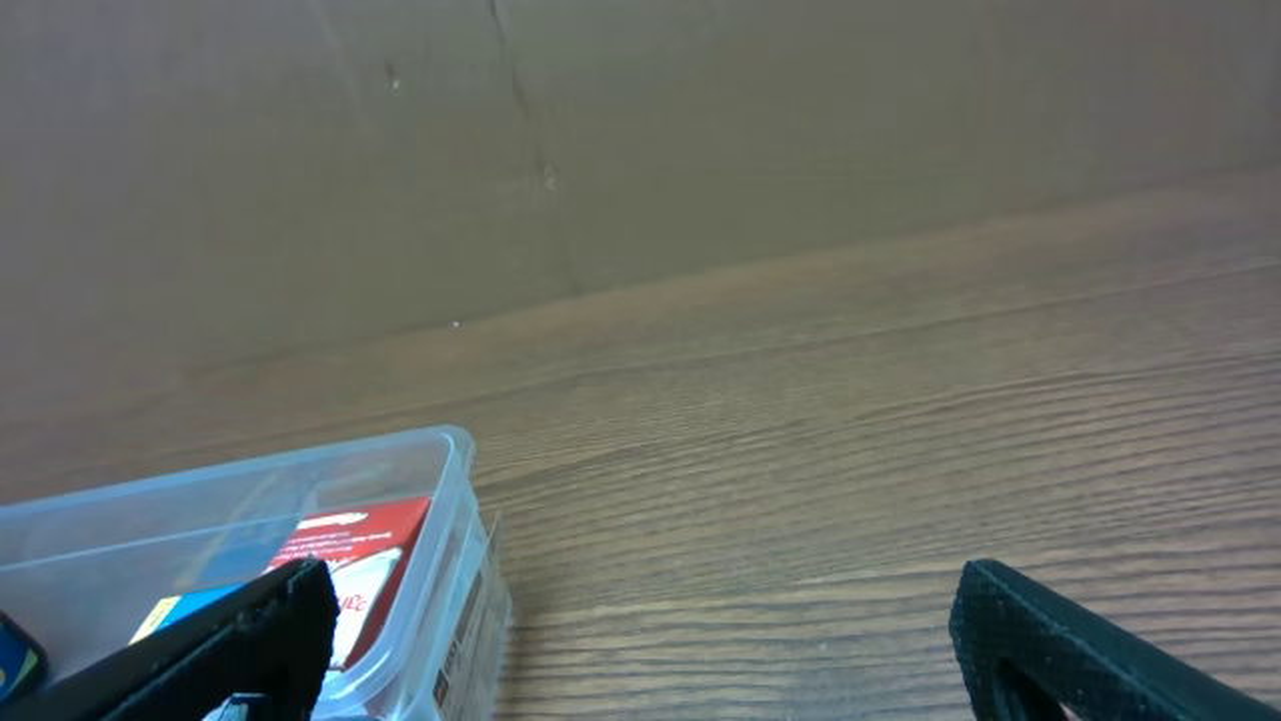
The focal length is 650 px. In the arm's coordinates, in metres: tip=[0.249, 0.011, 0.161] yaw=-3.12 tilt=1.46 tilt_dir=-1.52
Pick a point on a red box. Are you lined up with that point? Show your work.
Red box: pixel (351, 561)
Going straight down, the gripper lands: below the image
Gap right in the image ≈ -0.143 m
Gap up in the image ≈ 0.121 m
Image right, in the arm's axes = (cos(yaw), sin(yaw)) = (cos(-3.12), sin(-3.12)) = (-1.000, -0.022)
Image up, in the arm's axes = (-sin(yaw), cos(yaw)) = (0.022, -1.000)
Move = gap right × image right + gap up × image up = -0.143 × (-1.000, -0.022) + 0.121 × (0.022, -1.000) = (0.146, -0.118) m
New position = tip + move = (0.249, 0.011) + (0.146, -0.118) = (0.395, -0.107) m
Length of the move = √(0.146² + (-0.118)²) = 0.188 m
Lined up (within 0.02 m)? 0.188 ≥ 0.02, so no
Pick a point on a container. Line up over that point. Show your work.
Container: pixel (451, 481)
Going straight down, the gripper lands: below the image
Gap right in the image ≈ -0.099 m
Gap up in the image ≈ 0.142 m
Image right, in the arm's axes = (cos(yaw), sin(yaw)) = (cos(-3.12), sin(-3.12)) = (-1.000, -0.022)
Image up, in the arm's axes = (-sin(yaw), cos(yaw)) = (0.022, -1.000)
Move = gap right × image right + gap up × image up = -0.099 × (-1.000, -0.022) + 0.142 × (0.022, -1.000) = (0.102, -0.140) m
New position = tip + move = (0.249, 0.011) + (0.102, -0.140) = (0.351, -0.129) m
Length of the move = √(0.102² + (-0.140)²) = 0.173 m
Lined up to begin with (within 0.02 m)? 0.173 ≥ 0.02, so no
